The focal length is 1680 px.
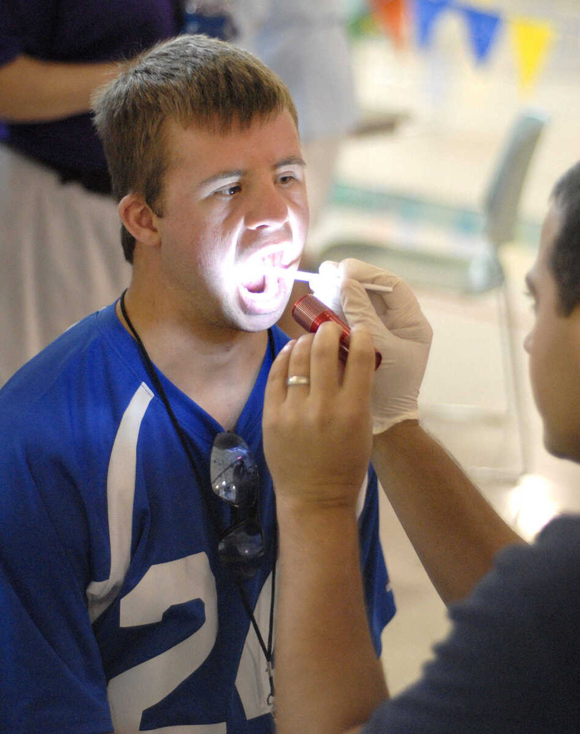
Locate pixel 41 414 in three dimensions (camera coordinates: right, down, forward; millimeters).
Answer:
(-317, 61, 2148)

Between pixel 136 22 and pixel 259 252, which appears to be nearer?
pixel 259 252

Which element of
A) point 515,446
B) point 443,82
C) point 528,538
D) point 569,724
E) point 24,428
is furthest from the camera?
point 443,82

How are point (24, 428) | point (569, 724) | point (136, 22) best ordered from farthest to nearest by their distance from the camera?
point (136, 22) > point (24, 428) > point (569, 724)

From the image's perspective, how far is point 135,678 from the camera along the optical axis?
228 centimetres

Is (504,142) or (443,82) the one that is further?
(443,82)

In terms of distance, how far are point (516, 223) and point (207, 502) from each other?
3.73 m

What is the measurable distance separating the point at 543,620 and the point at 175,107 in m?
1.10

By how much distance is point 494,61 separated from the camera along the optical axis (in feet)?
61.0

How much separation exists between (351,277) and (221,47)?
381 millimetres

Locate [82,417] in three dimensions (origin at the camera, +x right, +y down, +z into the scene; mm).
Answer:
(-272, 66, 2207)

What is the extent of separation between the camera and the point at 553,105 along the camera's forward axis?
1612cm

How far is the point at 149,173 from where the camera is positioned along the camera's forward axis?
2.36 m

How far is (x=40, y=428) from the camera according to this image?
2125mm

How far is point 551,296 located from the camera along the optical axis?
1.71m

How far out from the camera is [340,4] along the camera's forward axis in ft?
19.2

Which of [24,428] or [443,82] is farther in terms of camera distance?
[443,82]

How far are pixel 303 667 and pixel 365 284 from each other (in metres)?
0.76

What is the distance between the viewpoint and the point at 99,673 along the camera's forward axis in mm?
2172

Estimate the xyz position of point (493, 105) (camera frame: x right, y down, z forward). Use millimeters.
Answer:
(1948, -2504, 16109)

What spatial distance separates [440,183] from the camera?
1202 centimetres

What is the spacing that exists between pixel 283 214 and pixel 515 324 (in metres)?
5.58

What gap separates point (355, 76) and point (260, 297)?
12.3 feet
